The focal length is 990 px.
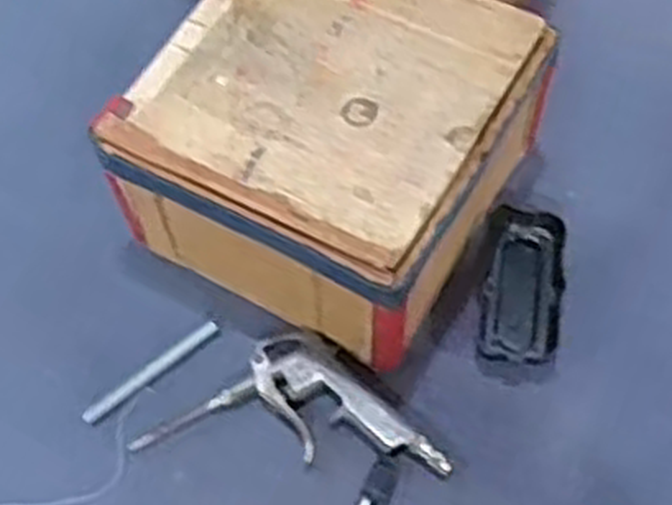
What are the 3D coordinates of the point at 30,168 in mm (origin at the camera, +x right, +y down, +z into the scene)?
(-234, -64, 756)

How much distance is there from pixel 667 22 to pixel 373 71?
0.31 m

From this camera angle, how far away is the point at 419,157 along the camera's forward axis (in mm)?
585

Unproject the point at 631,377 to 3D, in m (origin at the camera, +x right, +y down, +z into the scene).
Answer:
(0.193, 0.081, 0.652)

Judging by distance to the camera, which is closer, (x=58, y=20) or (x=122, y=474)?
(x=122, y=474)

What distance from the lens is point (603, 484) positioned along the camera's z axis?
616mm

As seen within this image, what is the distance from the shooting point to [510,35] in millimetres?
626

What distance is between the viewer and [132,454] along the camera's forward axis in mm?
623

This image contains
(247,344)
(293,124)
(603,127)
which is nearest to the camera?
(293,124)

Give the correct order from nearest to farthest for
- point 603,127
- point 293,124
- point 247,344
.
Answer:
point 293,124 → point 247,344 → point 603,127

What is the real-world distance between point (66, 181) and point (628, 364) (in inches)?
16.72

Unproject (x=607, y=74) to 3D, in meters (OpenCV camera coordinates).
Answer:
(0.214, -0.140, 0.781)

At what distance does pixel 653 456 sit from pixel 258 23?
0.37m

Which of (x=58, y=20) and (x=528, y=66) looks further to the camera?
(x=58, y=20)

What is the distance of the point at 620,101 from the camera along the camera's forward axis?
29.80 inches

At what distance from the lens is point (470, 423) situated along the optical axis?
2.060 ft

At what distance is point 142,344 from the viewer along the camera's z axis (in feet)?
2.19

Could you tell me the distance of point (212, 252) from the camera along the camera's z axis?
2.133 feet

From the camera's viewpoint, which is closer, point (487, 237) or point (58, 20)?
point (487, 237)

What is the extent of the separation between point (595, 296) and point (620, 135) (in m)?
0.14

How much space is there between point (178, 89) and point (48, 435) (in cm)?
23.5

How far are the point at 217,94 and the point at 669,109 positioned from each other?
13.98 inches

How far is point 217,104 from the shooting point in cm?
60.2
